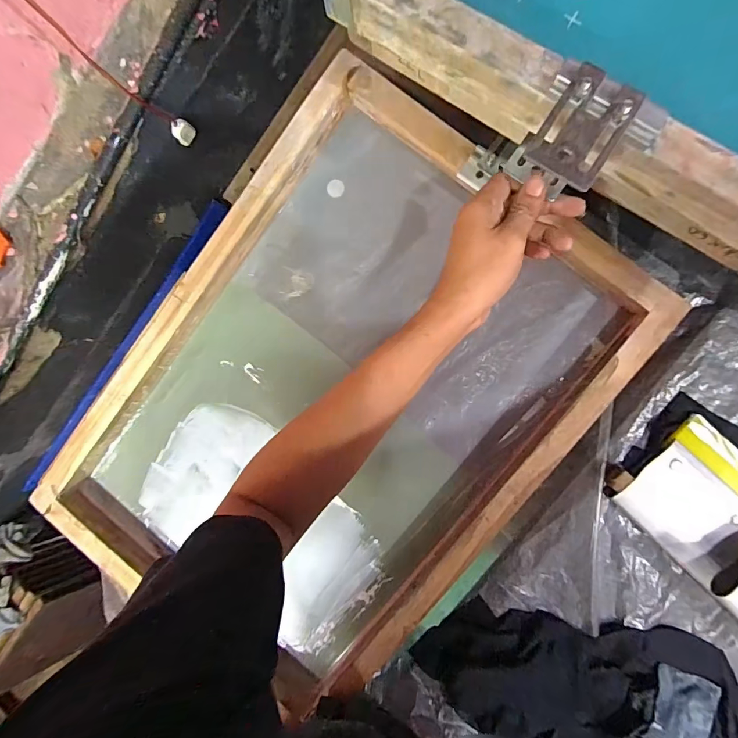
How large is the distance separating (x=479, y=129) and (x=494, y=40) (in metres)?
0.12

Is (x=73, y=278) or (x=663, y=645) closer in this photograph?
(x=663, y=645)

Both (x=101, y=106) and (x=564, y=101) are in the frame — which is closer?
(x=564, y=101)

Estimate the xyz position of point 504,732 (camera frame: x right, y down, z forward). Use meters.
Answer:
(0.159, 0.428, 0.492)

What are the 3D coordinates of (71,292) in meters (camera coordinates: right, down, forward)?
(-0.543, -0.139, 0.758)

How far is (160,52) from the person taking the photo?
618mm

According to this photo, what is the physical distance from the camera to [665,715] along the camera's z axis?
0.47 meters

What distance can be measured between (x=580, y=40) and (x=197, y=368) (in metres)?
0.51

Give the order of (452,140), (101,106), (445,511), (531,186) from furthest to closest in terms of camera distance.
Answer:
1. (101,106)
2. (445,511)
3. (452,140)
4. (531,186)

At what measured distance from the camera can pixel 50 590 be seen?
3.587 feet

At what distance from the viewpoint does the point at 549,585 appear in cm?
48.8

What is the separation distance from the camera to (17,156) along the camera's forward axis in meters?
0.65

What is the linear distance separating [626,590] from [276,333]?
506mm

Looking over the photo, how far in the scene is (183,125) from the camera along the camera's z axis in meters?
0.70

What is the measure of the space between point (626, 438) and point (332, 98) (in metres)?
0.50

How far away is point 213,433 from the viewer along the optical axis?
0.53 meters

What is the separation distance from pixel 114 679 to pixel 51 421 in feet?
3.18

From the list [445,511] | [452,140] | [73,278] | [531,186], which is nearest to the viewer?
[531,186]

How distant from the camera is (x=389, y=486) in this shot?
1.636 ft

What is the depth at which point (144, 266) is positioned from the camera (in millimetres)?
874

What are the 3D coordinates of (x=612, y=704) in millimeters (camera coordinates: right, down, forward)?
(277, 381, 476)

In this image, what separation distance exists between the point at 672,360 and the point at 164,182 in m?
0.85

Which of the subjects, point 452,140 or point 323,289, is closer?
point 452,140
